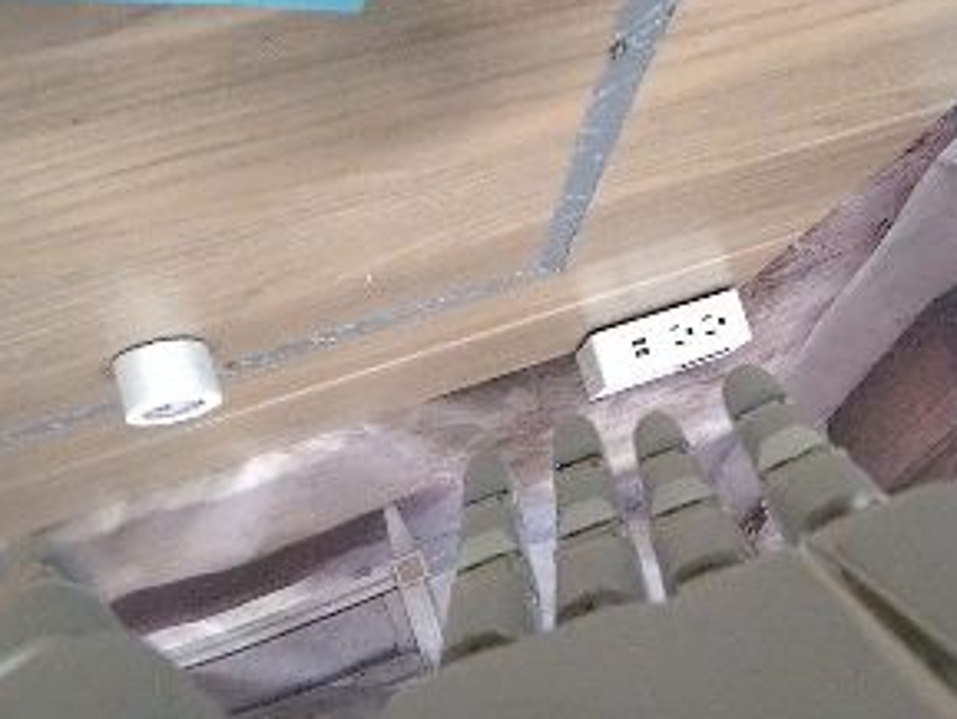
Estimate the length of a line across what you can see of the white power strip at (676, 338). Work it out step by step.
Physical size ≈ 14.4 cm
Edges: (583, 370), (744, 316)
Apparent size = sqrt((744 - 583)^2 + (370 - 316)^2) = 170 px
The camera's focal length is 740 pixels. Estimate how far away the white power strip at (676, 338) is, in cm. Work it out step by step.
Depth = focal length * physical size / apparent size = 740 * 14.4 / 170 = 62.7 cm
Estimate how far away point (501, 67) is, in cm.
21.0
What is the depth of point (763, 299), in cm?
69.4
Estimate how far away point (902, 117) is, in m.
0.368
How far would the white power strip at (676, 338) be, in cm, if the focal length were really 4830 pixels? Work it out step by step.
Depth = focal length * physical size / apparent size = 4830 * 14.4 / 170 = 409.1 cm
